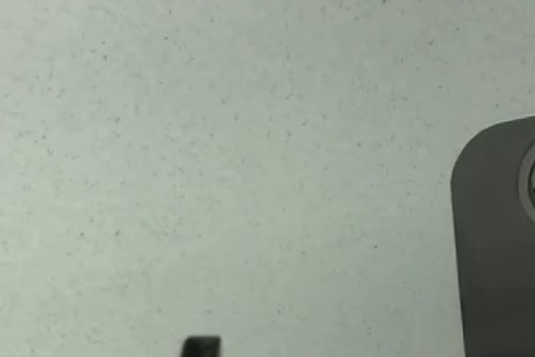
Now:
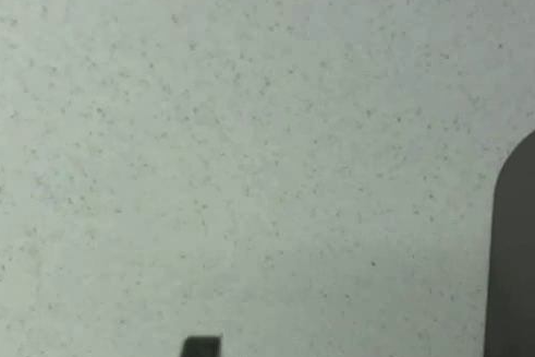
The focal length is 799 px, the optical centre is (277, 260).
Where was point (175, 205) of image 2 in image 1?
[237, 226]
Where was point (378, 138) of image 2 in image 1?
[368, 159]
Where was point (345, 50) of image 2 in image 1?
[338, 105]
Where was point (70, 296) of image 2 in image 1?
[171, 299]
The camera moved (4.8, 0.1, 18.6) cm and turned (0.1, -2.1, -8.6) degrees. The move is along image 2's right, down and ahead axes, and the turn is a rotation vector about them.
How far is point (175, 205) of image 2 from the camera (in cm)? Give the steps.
Match in image 1: (237, 226)
Lens distortion: small
With the camera's turn undone = (237, 226) rotated by (-0.1, 2.1, 8.6) degrees = (272, 224)
Shift in x = 272 - 175 = 97 px
Pixels from centre = 272 - 277 = -5 px
Depth = (focal length × move right - pixels from centre × move ahead) / shift = (799 × 4.8 - (-5) × 18.6) / 97 = (3835.2 - (-93)) / 97 = 3928.2 / 97 = 40.5 cm
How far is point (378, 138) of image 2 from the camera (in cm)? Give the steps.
Match in image 1: (368, 159)
Lens distortion: small
With the camera's turn undone = (368, 159) rotated by (-0.1, 2.1, 8.6) degrees = (412, 177)
Shift in y = 177 - 138 = 39 px
Pixels from centre = 177 - 260 = -83 px
Depth = (focal length × move down - pixels from centre × move ahead) / shift = (799 × 0.1 - (-83) × 18.6) / 39 = (79.9 - (-1543.8)) / 39 = 1623.7 / 39 = 41.6 cm
